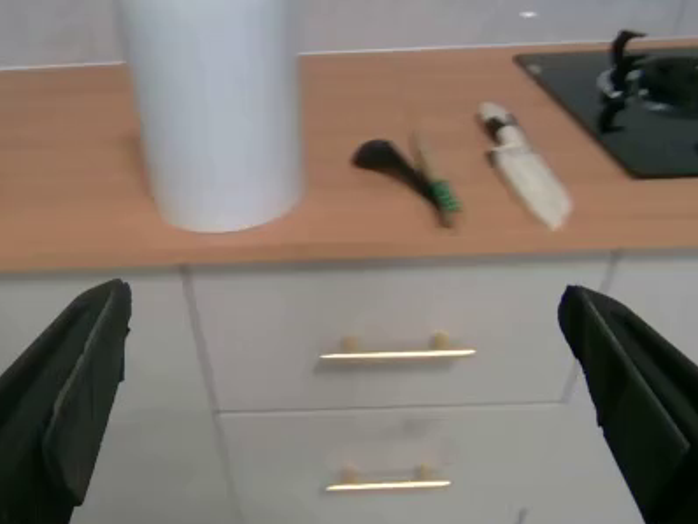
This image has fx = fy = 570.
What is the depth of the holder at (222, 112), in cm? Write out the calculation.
Real size ≈ 12.3 cm
Opposite edges: (140, 118), (299, 108)
Size in the image = √((299 − 140)² + (118 − 108)²) = 159 px
Distance = focal length × real size / size in the image = 570 × 12.3 / 159 = 44.1 cm
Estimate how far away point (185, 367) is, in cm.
55.6
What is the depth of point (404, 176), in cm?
52.0
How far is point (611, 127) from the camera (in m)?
0.607
